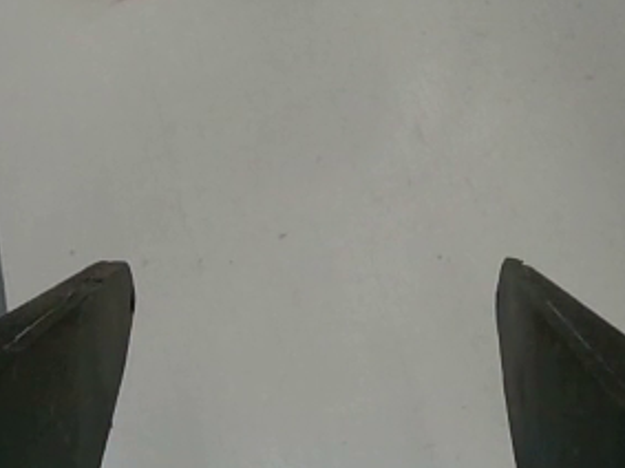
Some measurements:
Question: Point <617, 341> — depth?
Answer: 10.7 centimetres

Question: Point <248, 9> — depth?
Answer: 45.0 centimetres

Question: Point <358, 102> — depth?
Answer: 41.4 centimetres

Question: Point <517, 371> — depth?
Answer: 13.6 centimetres

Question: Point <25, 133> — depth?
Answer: 45.1 centimetres

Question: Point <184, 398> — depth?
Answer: 37.7 centimetres

